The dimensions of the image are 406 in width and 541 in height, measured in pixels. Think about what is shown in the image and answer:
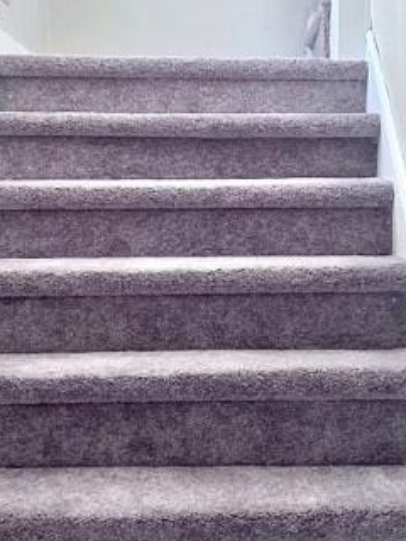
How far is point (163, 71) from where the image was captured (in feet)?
6.91

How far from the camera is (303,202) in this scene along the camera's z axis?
5.65ft

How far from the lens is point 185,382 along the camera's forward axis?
1.40 metres

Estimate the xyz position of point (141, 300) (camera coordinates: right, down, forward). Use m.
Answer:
(-0.12, 0.05, 1.57)

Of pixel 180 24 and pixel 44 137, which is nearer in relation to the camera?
pixel 44 137

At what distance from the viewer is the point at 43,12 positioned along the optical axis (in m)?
2.99

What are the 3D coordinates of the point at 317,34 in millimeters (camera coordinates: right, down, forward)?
(420, -866, 2788)

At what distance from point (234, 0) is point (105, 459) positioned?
7.55ft

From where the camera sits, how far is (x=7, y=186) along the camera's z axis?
173 cm

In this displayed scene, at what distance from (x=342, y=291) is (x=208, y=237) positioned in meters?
0.33

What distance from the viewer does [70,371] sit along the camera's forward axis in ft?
4.65

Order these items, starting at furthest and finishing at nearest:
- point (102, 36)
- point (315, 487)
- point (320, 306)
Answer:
point (102, 36) > point (320, 306) > point (315, 487)

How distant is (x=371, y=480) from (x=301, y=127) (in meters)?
0.89

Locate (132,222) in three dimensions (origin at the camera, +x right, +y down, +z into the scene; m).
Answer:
(-0.15, -0.11, 1.73)

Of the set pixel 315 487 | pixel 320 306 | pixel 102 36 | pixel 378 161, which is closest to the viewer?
pixel 315 487

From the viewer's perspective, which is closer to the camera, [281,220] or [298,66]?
[281,220]

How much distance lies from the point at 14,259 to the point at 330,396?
75 centimetres

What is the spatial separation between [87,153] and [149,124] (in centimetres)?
17

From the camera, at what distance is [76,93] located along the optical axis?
2122 mm

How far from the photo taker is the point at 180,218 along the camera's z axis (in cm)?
173

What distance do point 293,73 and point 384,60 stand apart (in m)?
0.30

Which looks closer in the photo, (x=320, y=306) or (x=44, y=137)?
(x=320, y=306)

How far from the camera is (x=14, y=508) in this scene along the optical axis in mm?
1265
